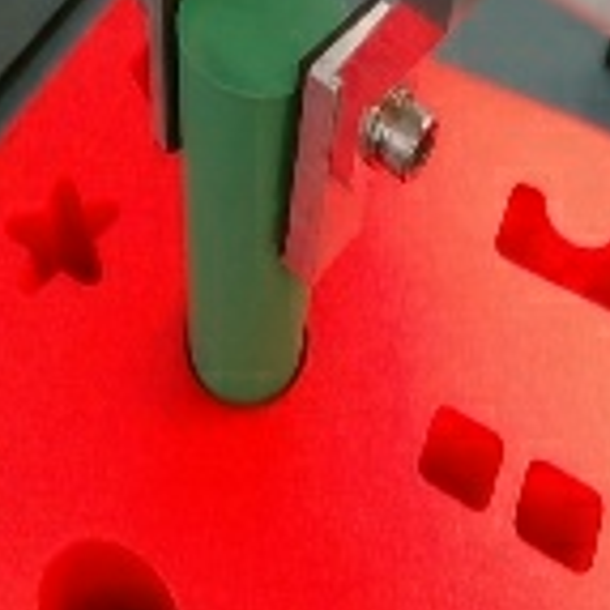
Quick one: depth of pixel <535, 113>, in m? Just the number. 0.240
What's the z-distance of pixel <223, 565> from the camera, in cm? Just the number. 16.1
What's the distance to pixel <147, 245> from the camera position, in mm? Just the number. 205
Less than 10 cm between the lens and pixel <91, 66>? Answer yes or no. No
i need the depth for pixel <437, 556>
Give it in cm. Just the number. 16.6
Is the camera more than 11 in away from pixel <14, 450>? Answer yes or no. No
